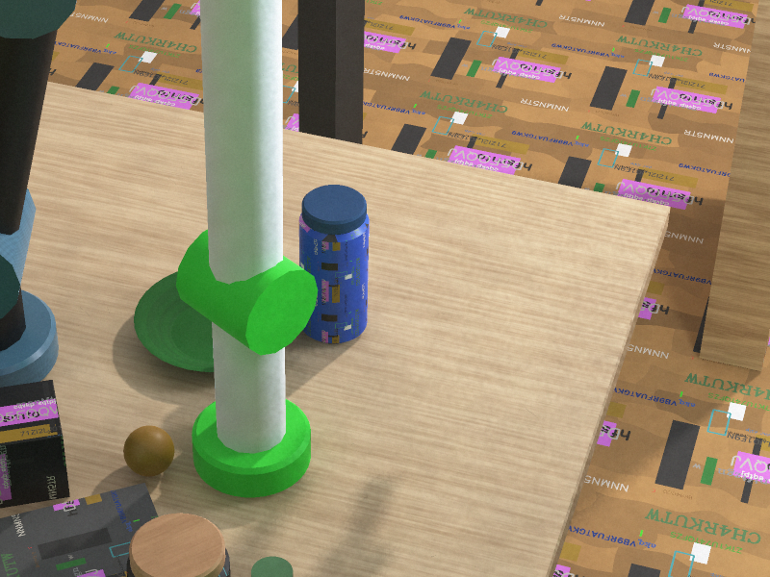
Q1. Work out how far the ball at column 148, row 451 is from the point at column 549, row 514. I need it in m.
A1. 0.3

Q2. Can you tell how far the point at column 90, row 220 is from the camera? I need it in m.
A2. 1.9

Q3. the camera and the ball at column 148, row 451 less than 0.81 m apart? True or false?
A3. false

